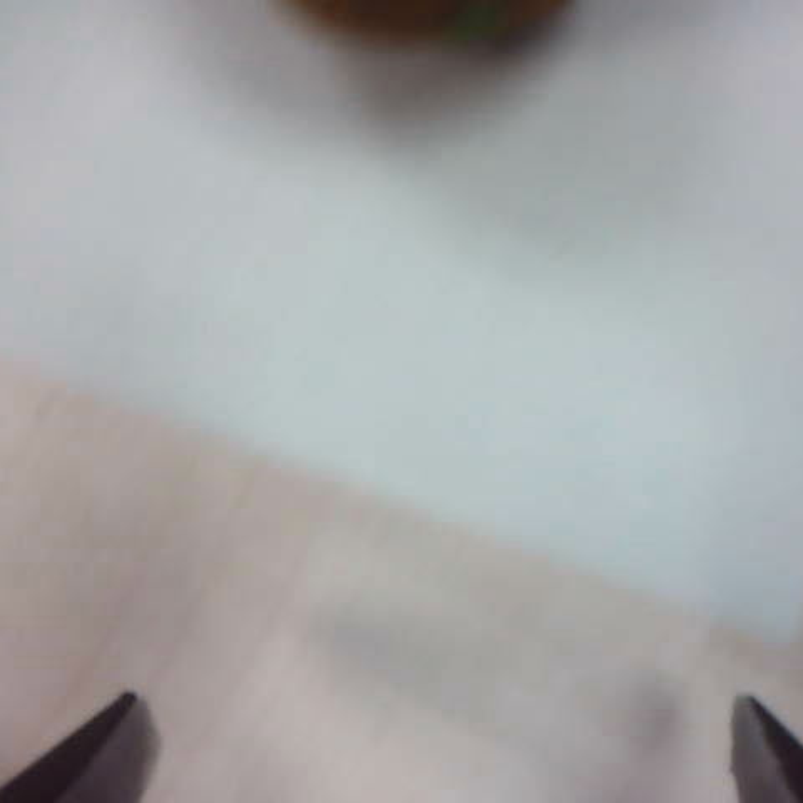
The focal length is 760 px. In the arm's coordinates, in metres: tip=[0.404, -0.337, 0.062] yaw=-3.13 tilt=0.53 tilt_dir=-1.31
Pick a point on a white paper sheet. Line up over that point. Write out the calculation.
White paper sheet: pixel (574, 293)
Going straight down, the gripper lands at: (471, 646)
Error right in the picture: about 0.015 m
Error up in the picture: about 0.055 m
Picture right, in the arm's axes = (cos(yaw), sin(yaw)) = (cos(-3.13), sin(-3.13)) = (-1.000, -0.012)
Picture up, in the arm's axes = (-sin(yaw), cos(yaw)) = (0.012, -1.000)
Move = error right * picture right + error up * picture up = 0.015 * (-1.000, -0.012) + 0.055 * (0.012, -1.000) = (-0.014, -0.055) m
New position = tip + move = (0.404, -0.337) + (-0.014, -0.055) = (0.390, -0.392) m
Length of the move = sqrt((-0.014)^2 + (-0.055)^2) = 0.057 m
Lined up before the move (within 0.02 m)? 0.057 >= 0.02, so no
